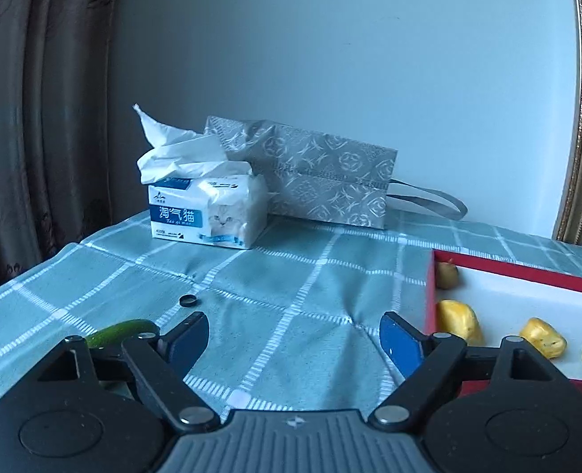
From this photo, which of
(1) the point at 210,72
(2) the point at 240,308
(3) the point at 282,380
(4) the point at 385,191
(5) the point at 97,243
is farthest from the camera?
(1) the point at 210,72

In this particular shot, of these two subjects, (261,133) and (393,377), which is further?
(261,133)

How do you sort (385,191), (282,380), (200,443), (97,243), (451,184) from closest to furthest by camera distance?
(200,443) → (282,380) → (97,243) → (385,191) → (451,184)

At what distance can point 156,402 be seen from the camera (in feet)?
0.21

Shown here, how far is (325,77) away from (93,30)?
2.401ft

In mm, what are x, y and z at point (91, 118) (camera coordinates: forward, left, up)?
(824, 597, 353)

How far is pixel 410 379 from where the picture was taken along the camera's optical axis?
73 millimetres

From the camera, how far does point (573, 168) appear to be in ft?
1.65

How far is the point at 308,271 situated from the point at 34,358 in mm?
272

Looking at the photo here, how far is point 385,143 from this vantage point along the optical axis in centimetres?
71.1

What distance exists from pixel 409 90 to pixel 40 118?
2.849 ft

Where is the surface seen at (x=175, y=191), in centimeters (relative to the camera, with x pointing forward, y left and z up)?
(37.1, 13.4, 5.3)

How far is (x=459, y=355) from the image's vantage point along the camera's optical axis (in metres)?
0.08

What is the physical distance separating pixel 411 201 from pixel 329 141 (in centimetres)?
20.5

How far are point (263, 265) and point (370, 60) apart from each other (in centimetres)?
56.3

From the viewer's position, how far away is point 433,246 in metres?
0.43

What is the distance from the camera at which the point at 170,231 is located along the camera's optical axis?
1.283ft

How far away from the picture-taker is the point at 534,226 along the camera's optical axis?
649mm

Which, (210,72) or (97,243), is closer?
(97,243)

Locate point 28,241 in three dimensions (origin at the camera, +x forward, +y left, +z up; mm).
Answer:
(575, 585, -10)

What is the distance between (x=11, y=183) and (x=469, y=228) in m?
0.90

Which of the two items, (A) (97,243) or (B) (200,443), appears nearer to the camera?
(B) (200,443)

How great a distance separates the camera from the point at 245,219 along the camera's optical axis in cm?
36.9
